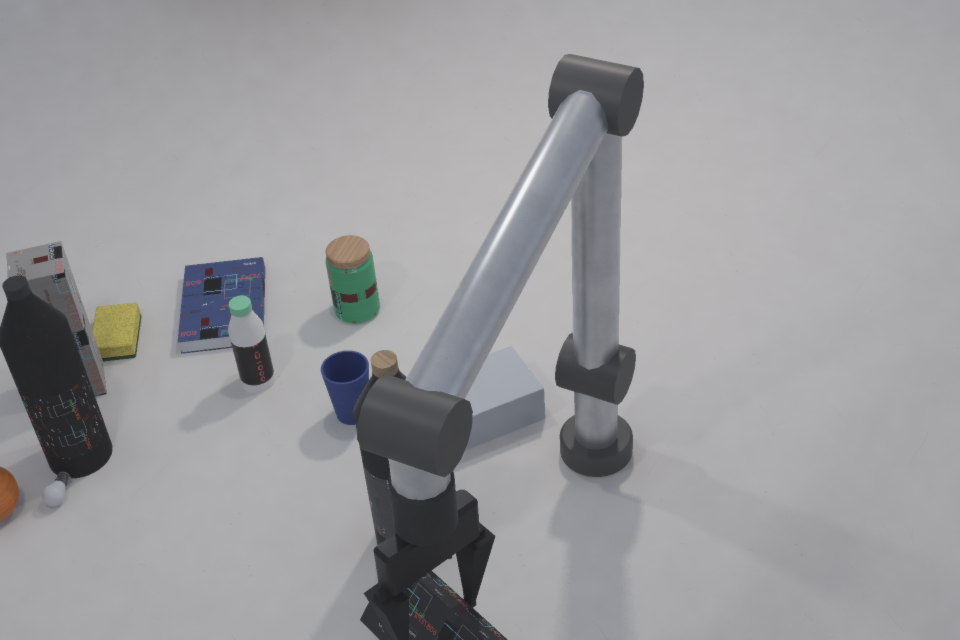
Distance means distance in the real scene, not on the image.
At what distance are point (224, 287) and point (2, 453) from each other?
0.41 m

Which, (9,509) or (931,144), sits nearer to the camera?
(9,509)

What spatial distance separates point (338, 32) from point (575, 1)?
1.579 ft

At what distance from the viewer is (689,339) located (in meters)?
1.95

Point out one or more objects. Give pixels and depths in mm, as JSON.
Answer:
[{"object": "sponge", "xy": [117, 330], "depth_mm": 2001}, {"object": "bulb", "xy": [56, 490], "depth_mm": 1773}]

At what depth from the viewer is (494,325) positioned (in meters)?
1.26

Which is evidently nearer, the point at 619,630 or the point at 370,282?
the point at 619,630

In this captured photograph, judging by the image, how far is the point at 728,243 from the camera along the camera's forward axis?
210.8 centimetres

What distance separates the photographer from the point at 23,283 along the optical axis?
1.65 metres

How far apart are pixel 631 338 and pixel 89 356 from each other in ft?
2.54

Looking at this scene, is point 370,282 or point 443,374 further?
point 370,282

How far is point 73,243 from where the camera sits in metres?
2.21

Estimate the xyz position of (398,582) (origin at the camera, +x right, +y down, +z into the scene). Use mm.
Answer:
(-79, 255, 1304)

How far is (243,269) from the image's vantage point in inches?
82.60

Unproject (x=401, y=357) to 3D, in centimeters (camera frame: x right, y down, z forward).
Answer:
(-11.5, 5.5, 196.1)

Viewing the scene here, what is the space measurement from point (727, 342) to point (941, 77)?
0.82 metres

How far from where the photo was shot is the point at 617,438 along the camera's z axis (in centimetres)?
176.7

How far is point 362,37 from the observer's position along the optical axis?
2.66 meters
